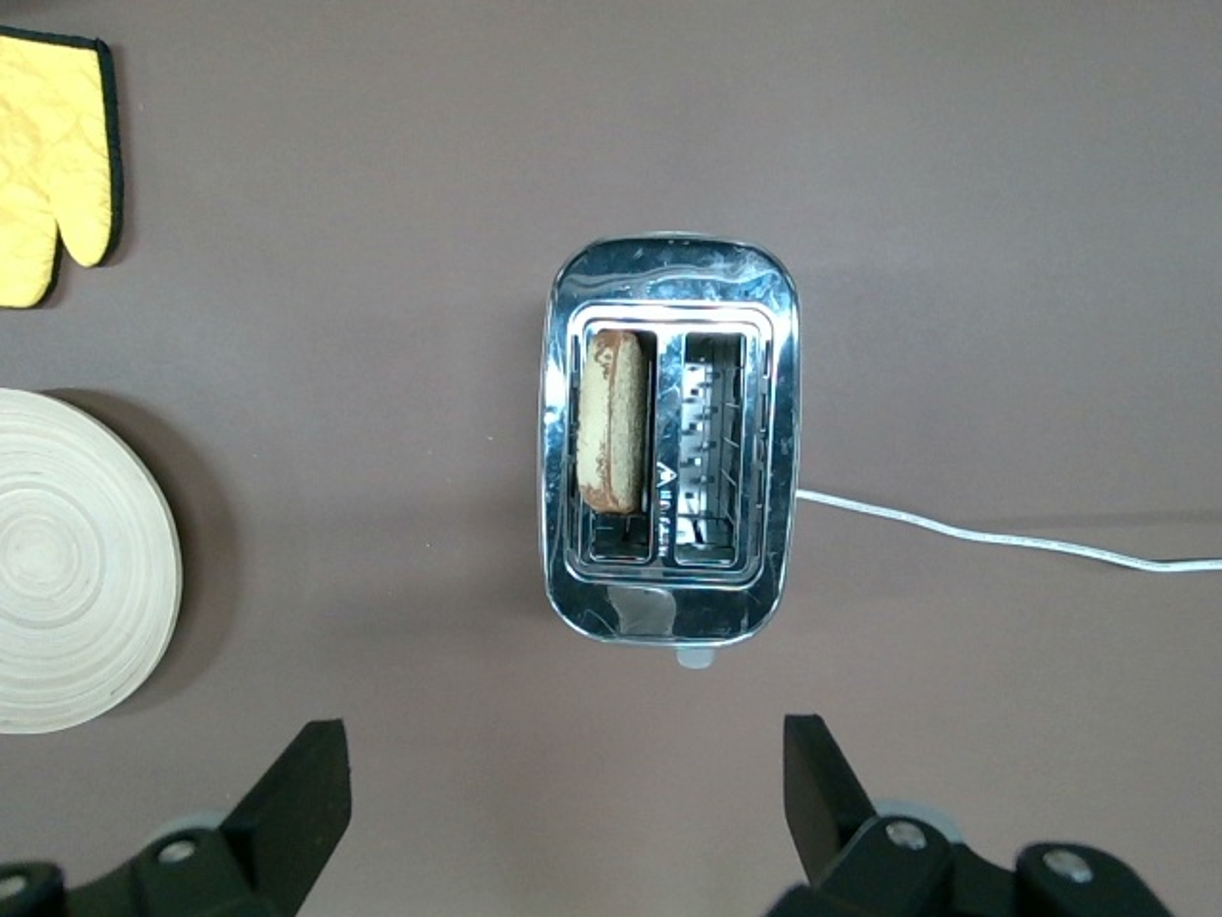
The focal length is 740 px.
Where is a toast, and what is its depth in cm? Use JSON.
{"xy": [613, 421], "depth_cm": 42.6}
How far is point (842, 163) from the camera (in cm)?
57.8
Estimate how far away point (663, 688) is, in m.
0.633
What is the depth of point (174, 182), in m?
0.612
